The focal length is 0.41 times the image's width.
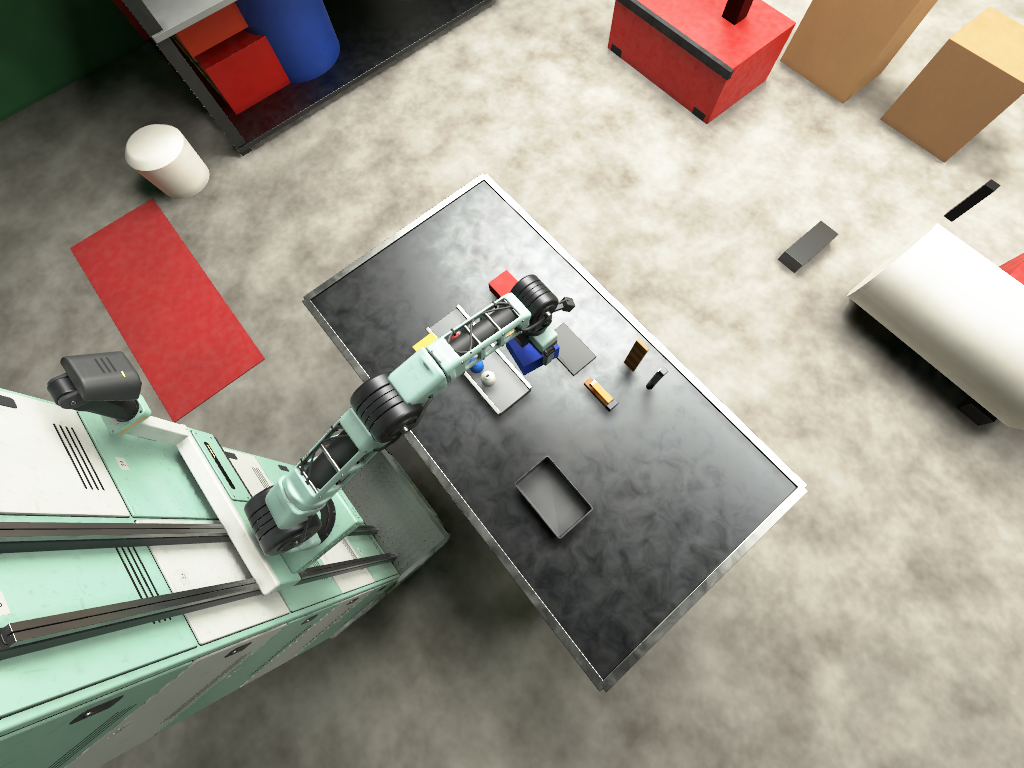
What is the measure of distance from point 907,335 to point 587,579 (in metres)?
2.009

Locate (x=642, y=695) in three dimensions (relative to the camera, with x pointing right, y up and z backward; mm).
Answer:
(552, -1316, -1891)

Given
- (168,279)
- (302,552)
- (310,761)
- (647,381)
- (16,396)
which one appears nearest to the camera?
(16,396)

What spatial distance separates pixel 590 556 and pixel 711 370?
1.434m

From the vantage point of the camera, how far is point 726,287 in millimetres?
2457

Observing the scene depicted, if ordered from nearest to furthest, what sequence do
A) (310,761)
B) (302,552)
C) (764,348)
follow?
(302,552)
(310,761)
(764,348)

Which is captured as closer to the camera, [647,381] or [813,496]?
[647,381]

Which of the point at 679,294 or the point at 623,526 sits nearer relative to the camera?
the point at 623,526

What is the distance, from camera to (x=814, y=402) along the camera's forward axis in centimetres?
224.5

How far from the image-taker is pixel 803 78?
113.86 inches

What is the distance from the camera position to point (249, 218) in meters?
2.710

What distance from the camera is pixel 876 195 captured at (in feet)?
8.540

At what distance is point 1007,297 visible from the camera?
185.6cm

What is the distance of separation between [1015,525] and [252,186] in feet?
14.435

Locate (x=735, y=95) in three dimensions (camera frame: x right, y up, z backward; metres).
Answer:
(1.379, 1.781, -2.761)

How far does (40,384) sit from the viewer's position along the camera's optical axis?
2425 millimetres

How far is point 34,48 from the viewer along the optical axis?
288.2 cm

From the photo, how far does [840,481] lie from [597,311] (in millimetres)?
1583

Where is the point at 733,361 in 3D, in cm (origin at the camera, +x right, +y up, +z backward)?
(115.2, 11.7, -232.6)

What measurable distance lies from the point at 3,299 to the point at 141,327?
904mm

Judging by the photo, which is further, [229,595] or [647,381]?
[647,381]

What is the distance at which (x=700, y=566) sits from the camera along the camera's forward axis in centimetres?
125.5

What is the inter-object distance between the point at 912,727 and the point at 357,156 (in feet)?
13.067
